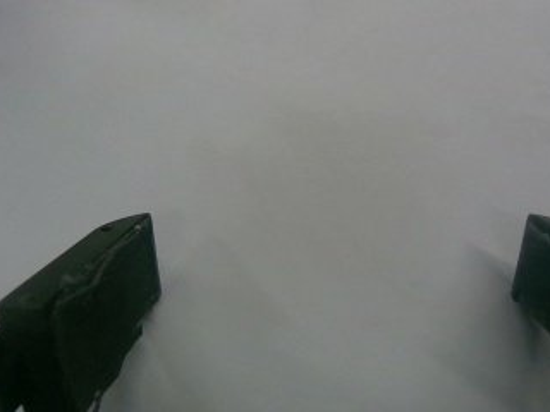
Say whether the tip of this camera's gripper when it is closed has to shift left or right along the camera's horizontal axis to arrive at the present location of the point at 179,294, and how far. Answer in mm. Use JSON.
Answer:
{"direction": "left", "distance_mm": 45}

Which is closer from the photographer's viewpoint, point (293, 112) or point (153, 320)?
point (153, 320)

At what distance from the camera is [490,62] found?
15.0cm

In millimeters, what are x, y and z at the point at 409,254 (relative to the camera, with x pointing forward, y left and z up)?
(116, -43, -16)

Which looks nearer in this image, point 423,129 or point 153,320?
point 153,320

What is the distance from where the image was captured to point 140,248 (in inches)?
3.19

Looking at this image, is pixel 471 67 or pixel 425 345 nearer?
pixel 425 345

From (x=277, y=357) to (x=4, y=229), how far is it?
3.84 inches

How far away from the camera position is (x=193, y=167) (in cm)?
13.5

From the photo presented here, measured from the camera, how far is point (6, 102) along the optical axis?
15.3 centimetres

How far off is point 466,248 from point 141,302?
9.6 cm

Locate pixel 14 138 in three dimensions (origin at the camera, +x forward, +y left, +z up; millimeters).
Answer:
(145, 96, 25)

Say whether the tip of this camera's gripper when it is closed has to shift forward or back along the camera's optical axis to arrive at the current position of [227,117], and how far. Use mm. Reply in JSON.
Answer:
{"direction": "forward", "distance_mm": 33}

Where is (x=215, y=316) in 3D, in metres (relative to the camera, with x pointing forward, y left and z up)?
(0.110, 0.017, -0.032)

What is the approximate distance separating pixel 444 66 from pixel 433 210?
68 mm

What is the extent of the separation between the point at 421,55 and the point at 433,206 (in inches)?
2.83

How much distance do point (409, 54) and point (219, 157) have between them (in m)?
0.092

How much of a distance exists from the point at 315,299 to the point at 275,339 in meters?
0.016

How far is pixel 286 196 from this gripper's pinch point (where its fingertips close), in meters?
0.023

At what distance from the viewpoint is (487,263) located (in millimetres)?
113

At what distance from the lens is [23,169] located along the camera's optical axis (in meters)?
0.138

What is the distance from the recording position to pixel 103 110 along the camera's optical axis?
0.149m

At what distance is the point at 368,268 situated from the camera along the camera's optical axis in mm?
115

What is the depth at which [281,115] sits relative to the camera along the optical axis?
14.3cm

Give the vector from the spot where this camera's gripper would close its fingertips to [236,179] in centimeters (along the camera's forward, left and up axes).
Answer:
(2.0, 3.0, 1.6)
